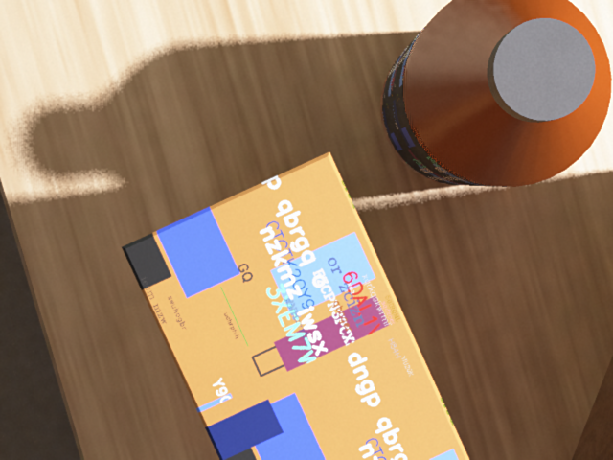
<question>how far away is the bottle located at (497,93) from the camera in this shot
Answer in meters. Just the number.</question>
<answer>0.395</answer>
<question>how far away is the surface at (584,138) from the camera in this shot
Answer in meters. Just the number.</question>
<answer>0.446</answer>
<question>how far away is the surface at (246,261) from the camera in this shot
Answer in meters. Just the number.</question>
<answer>0.309</answer>
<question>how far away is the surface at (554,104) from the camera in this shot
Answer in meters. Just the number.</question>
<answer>0.392</answer>
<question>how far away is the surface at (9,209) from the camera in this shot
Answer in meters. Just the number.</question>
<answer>0.595</answer>
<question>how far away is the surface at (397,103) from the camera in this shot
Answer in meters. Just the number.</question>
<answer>0.502</answer>
